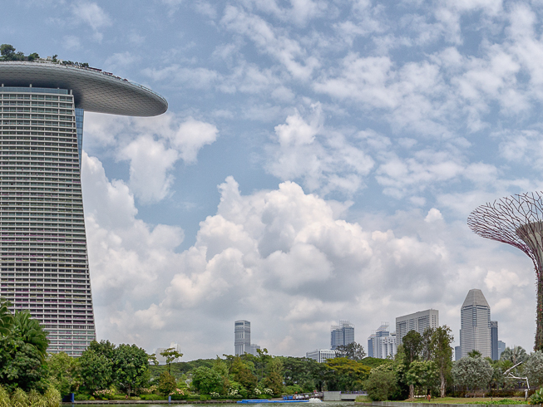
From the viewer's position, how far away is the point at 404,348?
7517 cm

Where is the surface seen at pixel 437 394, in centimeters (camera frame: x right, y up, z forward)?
(1399, -1618, 7056)

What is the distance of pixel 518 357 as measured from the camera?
74.5 m

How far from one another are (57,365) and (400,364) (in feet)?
104

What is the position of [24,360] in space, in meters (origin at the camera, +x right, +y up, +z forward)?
(-16.32, -10.39, 53.06)

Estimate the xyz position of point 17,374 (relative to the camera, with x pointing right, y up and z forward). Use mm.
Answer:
(-16636, -11186, 52657)

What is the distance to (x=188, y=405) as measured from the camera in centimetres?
7889

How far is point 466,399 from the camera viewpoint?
207 ft

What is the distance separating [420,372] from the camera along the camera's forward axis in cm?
7086

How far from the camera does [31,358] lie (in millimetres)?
53700

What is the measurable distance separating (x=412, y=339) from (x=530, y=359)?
13.1m

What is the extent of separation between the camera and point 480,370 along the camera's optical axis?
214 ft

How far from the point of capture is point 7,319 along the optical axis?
56.2m

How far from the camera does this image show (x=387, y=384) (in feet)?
257
